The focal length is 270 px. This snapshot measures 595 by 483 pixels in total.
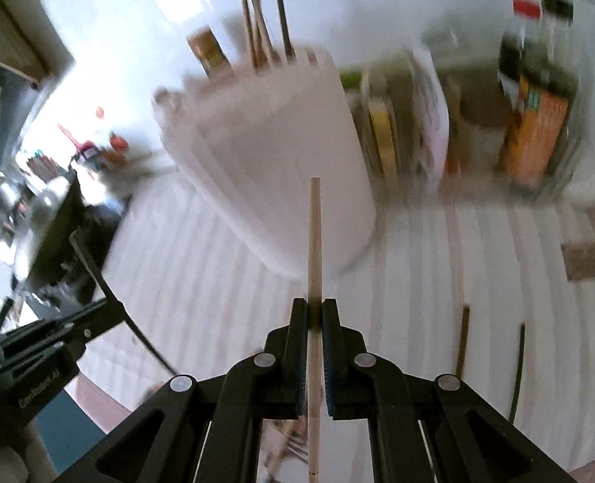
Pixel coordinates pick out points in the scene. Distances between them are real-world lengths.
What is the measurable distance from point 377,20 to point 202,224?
1.162 ft

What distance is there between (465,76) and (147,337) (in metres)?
0.52

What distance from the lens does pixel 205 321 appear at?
0.31 meters

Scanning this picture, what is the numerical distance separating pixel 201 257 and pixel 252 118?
0.832ft

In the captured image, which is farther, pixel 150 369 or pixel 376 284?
pixel 150 369

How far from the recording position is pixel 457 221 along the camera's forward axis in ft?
0.83

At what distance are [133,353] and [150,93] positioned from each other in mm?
403

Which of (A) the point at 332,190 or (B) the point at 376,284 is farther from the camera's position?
(B) the point at 376,284

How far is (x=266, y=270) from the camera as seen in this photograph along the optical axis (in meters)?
0.31

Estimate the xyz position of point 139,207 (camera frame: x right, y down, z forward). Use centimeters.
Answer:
(-32.0, -6.6, 48.2)

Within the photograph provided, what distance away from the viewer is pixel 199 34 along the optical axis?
0.23m

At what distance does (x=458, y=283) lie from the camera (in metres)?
0.23

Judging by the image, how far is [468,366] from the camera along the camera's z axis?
0.19m

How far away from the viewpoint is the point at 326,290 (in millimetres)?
274

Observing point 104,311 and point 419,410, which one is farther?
point 104,311

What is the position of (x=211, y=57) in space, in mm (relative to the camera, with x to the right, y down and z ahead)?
(-100, -207, 246)

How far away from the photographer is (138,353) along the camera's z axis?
0.32m

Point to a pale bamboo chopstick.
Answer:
[314,237]
